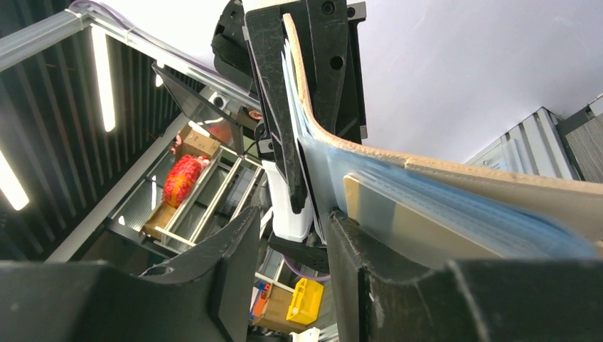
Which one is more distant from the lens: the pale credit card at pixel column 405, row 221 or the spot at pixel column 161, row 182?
the spot at pixel column 161, row 182
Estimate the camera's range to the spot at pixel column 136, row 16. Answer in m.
roughly 0.657 m
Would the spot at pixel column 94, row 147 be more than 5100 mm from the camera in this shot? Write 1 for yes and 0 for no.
0
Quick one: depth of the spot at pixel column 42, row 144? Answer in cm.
roughly 244.8 cm
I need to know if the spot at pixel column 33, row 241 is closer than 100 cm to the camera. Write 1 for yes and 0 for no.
0
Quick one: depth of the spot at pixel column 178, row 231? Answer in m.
roughly 3.770 m
